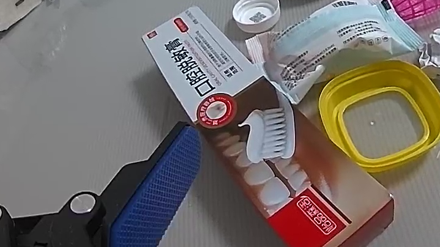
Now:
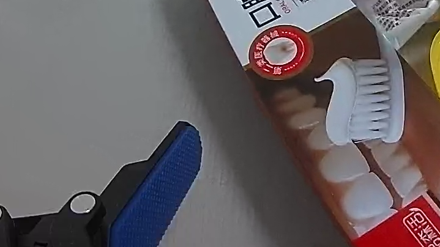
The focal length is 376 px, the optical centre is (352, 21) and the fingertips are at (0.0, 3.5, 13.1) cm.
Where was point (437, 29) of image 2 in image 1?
[324, 85]
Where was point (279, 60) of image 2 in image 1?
[216, 115]
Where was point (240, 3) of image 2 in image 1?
[188, 82]
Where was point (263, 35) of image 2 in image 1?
[204, 101]
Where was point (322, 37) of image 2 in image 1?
[242, 98]
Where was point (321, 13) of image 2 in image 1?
[240, 83]
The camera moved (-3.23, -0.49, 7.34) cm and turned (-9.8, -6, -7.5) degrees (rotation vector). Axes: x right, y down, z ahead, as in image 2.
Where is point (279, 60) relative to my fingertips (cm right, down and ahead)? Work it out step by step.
Same point in image 1: (216, 115)
Lens distortion: too large to triangulate
Depth by eye ~ 13.7 cm
Right of the camera = (x - centre x) * depth / focal length = (279 - 352) * 13.7 / 376 = -2.7 cm
Down from the camera = (y - centre y) * depth / focal length = (60 - 21) * 13.7 / 376 = 1.4 cm
From the fingertips = (right, down, depth) - fingertips = (-2.7, 1.4, 13.7) - (0.0, 3.5, 13.1) = (-2.7, -2.1, 0.6) cm
Between the fingers? maybe
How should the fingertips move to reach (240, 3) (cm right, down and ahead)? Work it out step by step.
Same point in image 1: (188, 82)
Lens distortion: too large to triangulate
Depth by eye ~ 15.5 cm
Right of the camera ~ -4.8 cm
Down from the camera ~ -0.7 cm
From the fingertips = (right, down, depth) - fingertips = (-4.8, -0.7, 15.5) - (0.0, 3.5, 13.1) = (-4.8, -4.2, 2.4) cm
Between the fingers? no
